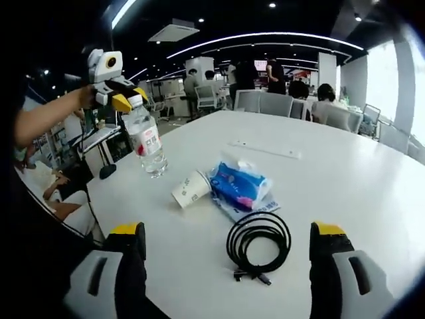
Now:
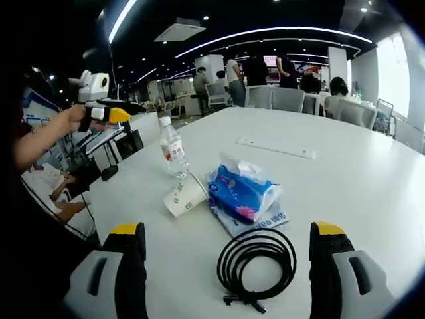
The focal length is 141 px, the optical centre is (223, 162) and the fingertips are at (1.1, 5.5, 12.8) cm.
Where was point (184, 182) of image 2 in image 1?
[190, 176]
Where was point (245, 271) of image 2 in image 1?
[249, 249]
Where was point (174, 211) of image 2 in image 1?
[182, 202]
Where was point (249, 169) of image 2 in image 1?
[246, 165]
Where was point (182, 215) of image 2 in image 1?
[188, 206]
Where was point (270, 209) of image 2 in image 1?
[264, 198]
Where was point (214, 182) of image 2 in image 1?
[214, 177]
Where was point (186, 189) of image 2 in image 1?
[192, 183]
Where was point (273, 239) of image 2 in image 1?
[270, 221]
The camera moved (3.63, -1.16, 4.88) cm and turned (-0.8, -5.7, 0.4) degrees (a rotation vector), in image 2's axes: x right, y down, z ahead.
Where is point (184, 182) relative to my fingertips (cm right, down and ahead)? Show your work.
Same point in image 1: (190, 176)
Lens distortion: small
Without the rotation = (190, 176) rotated by (0.8, 5.7, -0.4) degrees = (205, 174)
Shift in x = 205 − 184 = 21 px
Pixels from centre = 205 − 223 = -18 px
Depth = (focal length × move right − pixels from centre × move ahead) ÷ shift = (141 × 3.63 − (-18) × 4.88) ÷ 21 = (511.83 − (-87.84)) ÷ 21 = 599.67 ÷ 21 = 28.6 cm
Right of the camera ≈ -8.3 cm
Down from the camera ≈ 4.1 cm
From the fingertips = (right, down, depth) − fingertips = (-8.3, 4.1, 28.6) − (1.1, 5.5, 12.8) = (-9.4, -1.4, 15.8) cm
Between the fingers? no
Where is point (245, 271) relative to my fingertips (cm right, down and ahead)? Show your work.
Same point in image 1: (249, 249)
Lens distortion: too large to triangulate
Depth ≈ 17.3 cm
Right of the camera ≈ 3.4 cm
Down from the camera ≈ 17.3 cm
From the fingertips = (right, down, depth) − fingertips = (3.4, 17.3, 17.3) − (1.1, 5.5, 12.8) = (2.3, 11.8, 4.5) cm
Between the fingers? no
